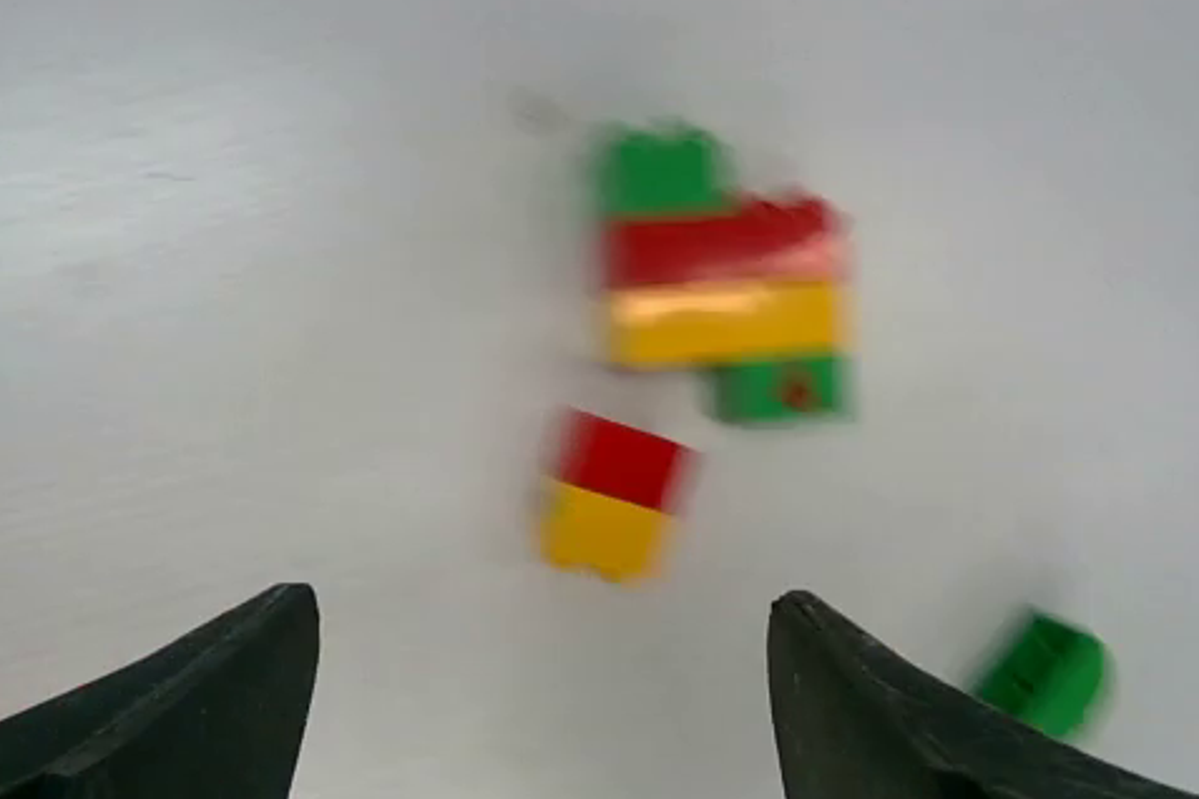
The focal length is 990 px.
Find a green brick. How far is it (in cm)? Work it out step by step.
Position in the image: (657, 174)
Endpoints: (662, 132), (667, 215)
Size in the image = √((667 − 662)² + (215 − 132)²) = 83 px
Real size ≈ 2.2 cm
Distance from the camera = focal length × real size / size in the image = 990 × 2.2 / 83 = 26.2 cm
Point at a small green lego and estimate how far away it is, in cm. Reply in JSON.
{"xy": [1046, 677], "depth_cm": 31.3}
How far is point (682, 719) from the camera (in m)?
0.309
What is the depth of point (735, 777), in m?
0.315
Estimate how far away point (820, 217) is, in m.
0.263
